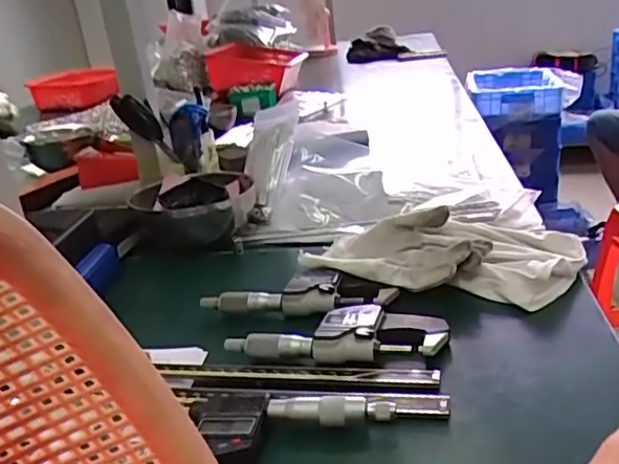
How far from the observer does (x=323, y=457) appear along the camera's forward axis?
0.359m

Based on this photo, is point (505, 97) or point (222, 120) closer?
point (222, 120)

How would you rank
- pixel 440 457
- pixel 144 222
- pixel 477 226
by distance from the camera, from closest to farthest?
1. pixel 440 457
2. pixel 477 226
3. pixel 144 222

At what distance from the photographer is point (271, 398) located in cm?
38.1

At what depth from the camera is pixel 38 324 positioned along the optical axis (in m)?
0.224

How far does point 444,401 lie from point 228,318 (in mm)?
219

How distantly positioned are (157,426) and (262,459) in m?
0.133

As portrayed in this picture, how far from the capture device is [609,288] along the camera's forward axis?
155.5 cm

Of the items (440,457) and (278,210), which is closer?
(440,457)

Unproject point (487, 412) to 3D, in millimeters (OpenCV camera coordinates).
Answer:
(111, 112, 373)

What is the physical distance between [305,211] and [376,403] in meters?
0.337

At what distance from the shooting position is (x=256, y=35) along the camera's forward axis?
76.11 inches

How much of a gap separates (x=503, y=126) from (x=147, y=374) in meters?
1.980

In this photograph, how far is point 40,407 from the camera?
23.9cm

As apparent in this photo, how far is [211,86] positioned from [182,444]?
1636mm

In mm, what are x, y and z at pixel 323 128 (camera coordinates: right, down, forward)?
(26, -189, 1132)

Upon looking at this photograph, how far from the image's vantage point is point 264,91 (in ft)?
4.793

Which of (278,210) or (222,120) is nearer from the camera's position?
(278,210)

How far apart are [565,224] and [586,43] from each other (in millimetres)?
958

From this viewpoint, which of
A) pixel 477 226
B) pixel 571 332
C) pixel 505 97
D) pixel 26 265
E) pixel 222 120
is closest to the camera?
pixel 26 265

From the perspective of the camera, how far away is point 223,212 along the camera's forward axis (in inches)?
25.94

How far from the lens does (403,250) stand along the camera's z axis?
21.12 inches

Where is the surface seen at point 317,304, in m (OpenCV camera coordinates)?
(0.007, 0.058, 0.494)
